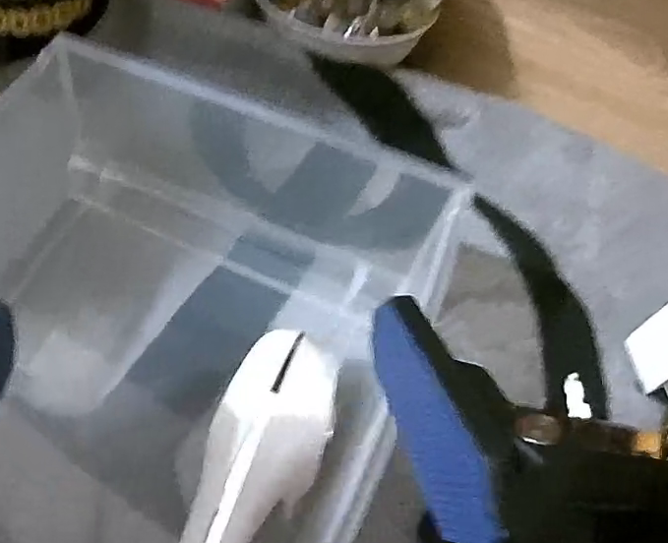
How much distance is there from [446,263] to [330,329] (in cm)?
7.6

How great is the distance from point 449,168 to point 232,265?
12.5 centimetres

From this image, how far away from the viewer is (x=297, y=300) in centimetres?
25.1

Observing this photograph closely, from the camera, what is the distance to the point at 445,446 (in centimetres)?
9.2

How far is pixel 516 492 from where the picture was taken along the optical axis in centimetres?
7.6

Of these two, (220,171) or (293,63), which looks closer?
(220,171)

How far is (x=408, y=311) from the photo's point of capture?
0.117 metres

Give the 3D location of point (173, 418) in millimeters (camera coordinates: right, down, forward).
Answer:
(-56, 55, 213)

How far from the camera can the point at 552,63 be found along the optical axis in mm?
366

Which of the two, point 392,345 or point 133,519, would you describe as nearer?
point 392,345

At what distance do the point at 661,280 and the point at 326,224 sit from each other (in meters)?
0.191

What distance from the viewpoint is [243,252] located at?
25.6 cm

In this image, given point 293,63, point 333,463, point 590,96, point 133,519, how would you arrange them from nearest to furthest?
1. point 133,519
2. point 333,463
3. point 293,63
4. point 590,96

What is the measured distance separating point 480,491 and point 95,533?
0.509ft

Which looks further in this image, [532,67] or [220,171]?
[532,67]

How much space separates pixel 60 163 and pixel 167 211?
0.167 feet

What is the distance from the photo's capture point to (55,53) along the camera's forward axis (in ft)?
0.650

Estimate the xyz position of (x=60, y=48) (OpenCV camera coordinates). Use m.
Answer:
(-0.102, -0.083, 0.200)

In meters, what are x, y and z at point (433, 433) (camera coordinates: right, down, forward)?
(0.017, 0.026, 0.096)

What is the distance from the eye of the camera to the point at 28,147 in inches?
8.06

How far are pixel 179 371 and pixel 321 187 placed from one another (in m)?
0.086

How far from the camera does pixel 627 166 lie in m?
0.333

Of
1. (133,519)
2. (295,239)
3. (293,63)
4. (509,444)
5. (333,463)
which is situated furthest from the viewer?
(293,63)
